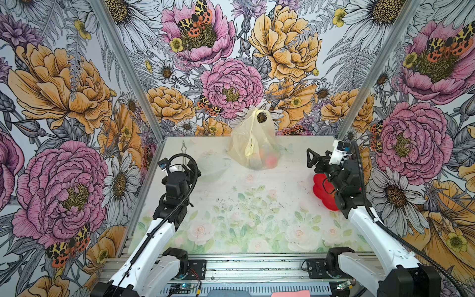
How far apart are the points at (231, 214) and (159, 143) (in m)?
0.720
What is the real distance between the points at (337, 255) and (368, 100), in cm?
80.0
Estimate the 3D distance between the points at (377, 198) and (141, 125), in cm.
130.8
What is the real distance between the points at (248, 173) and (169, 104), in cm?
60.8
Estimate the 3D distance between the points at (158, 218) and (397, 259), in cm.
60.8
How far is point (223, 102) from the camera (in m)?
1.082
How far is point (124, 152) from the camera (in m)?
0.898
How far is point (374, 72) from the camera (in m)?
0.923
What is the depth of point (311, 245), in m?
0.825
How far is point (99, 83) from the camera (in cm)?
74.4
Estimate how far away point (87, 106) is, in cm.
68.6
